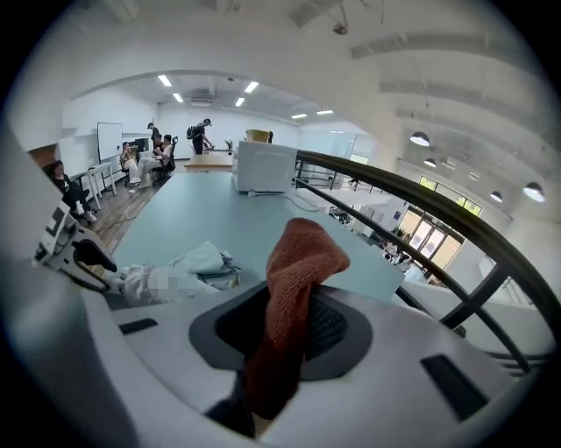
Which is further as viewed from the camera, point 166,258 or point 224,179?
point 224,179

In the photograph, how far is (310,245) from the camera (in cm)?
9.8

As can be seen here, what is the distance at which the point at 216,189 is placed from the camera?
65.0 cm

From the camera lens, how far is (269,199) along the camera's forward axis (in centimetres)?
64.9

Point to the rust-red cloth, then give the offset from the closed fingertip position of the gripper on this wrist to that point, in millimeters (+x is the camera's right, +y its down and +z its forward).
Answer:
(300,258), offset (20, -24, -11)

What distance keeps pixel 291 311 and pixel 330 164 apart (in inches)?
29.13

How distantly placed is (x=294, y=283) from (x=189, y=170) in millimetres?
1560

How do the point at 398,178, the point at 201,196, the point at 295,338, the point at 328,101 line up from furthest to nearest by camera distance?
the point at 328,101, the point at 201,196, the point at 398,178, the point at 295,338

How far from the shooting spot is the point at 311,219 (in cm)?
54.2

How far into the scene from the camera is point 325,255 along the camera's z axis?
94mm

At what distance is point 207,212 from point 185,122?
617.1cm

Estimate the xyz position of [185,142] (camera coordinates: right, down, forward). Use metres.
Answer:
(-3.840, -3.051, 4.089)

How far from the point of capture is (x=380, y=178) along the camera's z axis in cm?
44.9

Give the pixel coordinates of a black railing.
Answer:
[438,237]

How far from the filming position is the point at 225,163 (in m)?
1.40

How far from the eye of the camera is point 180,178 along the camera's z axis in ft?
2.38

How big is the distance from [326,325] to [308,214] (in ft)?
1.70

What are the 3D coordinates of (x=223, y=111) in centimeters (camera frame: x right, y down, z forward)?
(-238.5, -429.9, 414.7)

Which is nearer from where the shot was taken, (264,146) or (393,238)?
(393,238)
